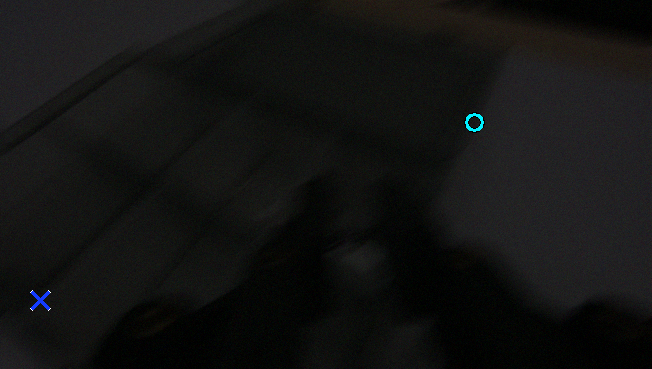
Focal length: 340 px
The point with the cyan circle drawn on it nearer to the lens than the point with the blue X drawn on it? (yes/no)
no
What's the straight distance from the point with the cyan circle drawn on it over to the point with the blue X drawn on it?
24.6 cm
